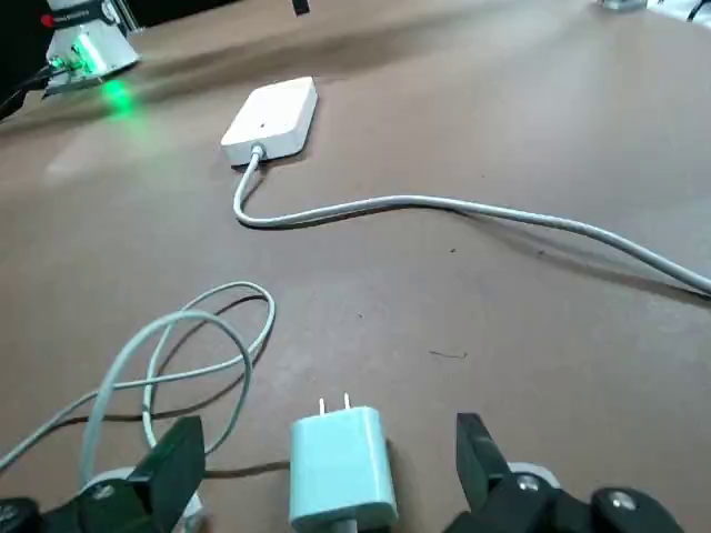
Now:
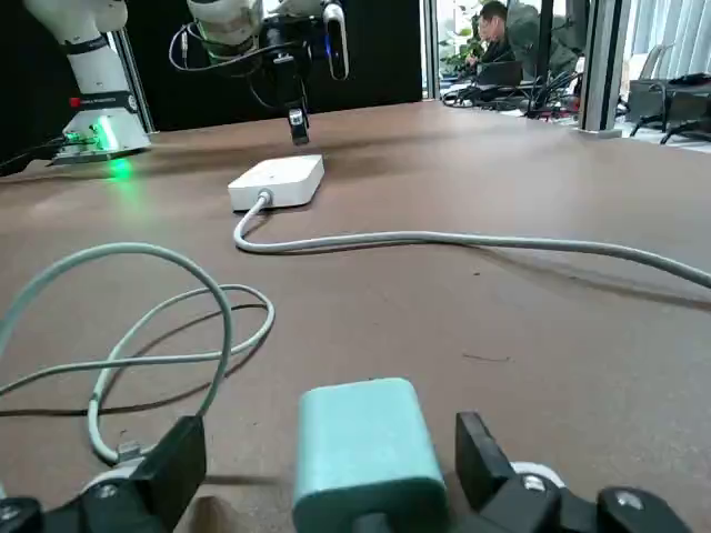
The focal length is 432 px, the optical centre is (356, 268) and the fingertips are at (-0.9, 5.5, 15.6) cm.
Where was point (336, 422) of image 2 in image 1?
[316, 452]
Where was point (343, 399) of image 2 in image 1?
[322, 430]
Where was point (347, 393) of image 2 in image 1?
[325, 424]
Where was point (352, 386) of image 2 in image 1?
[330, 417]
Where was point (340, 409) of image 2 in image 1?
[319, 440]
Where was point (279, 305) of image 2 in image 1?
[279, 298]
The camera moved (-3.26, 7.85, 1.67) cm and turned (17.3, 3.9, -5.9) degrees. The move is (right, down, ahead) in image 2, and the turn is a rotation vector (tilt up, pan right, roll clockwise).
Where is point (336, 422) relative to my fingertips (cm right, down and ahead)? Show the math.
Match in image 1: (316, 452)
Lens distortion: small
Corrected for the turn = (316, 452) rotated by (-17.3, -3.9, 5.9) degrees = (244, 630)
Disparity in y = 630 - 422 = 208 px
Pixels from centre = 630 - 268 = 362 px
Depth = (focal length × move down - pixels from centre × move ahead) / disparity = (432 × 7.85 - 362 × 1.67) / 208 = (3391.2 - 604.54) / 208 = 2786.66 / 208 = 13.4 cm
Right of the camera = (x - centre x) × depth / focal length = (336 - 356) × 13.4 / 432 = -0.6 cm
Down from the camera = (y - centre y) × depth / focal length = (422 - 268) × 13.4 / 432 = 4.8 cm
From the fingertips = (right, down, depth) - fingertips = (-0.6, 4.8, 13.4) - (-0.9, 5.5, 15.6) = (0.3, -0.7, -2.2) cm
Would the fingertips close on that exact spot? yes
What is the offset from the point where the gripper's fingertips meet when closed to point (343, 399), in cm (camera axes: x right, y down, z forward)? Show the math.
Match in image 1: (322, 430)
Lens distortion: small
Corrected for the turn = (322, 430) rotated by (-17.3, -3.9, 5.9) degrees = (255, 599)
Disparity in y = 599 - 399 = 200 px
Pixels from centre = 599 - 268 = 331 px
Depth = (focal length × move down - pixels from centre × move ahead) / disparity = (432 × 7.85 - 331 × 1.67) / 200 = (3391.2 - 552.77) / 200 = 2838.43 / 200 = 14.2 cm
Right of the camera = (x - centre x) × depth / focal length = (343 - 356) × 14.2 / 432 = -0.4 cm
Down from the camera = (y - centre y) × depth / focal length = (399 - 268) × 14.2 / 432 = 4.3 cm
From the fingertips = (right, down, depth) - fingertips = (-0.4, 4.3, 14.2) - (-0.9, 5.5, 15.6) = (0.5, -1.2, -1.4) cm
Would the fingertips close on that exact spot? maybe
